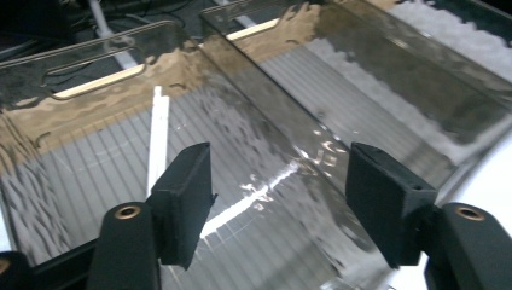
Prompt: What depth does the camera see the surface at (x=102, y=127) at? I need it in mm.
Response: Roughly 252 millimetres

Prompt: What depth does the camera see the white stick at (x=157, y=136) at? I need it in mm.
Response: Roughly 249 millimetres

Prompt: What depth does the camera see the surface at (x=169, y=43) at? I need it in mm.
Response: Roughly 254 millimetres

